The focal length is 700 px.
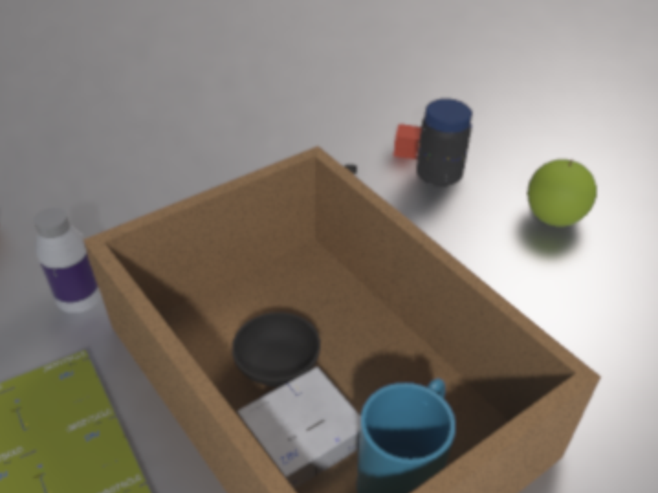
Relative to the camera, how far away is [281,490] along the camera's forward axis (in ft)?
1.501

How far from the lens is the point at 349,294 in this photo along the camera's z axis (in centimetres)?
75.4

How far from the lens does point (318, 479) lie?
0.590 m

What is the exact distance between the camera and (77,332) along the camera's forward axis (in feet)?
2.347

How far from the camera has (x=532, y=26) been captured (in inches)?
49.03

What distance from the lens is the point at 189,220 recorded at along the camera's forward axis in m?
0.686

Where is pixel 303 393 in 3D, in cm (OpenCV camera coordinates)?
(-2.3, 13.2, 62.2)

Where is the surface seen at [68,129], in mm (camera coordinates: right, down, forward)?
(-356, -159, 986)

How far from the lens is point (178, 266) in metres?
0.711

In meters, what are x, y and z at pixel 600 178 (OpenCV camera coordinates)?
(0.360, -0.090, 0.919)

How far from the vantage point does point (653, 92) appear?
1.085 metres

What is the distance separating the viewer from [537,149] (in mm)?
967
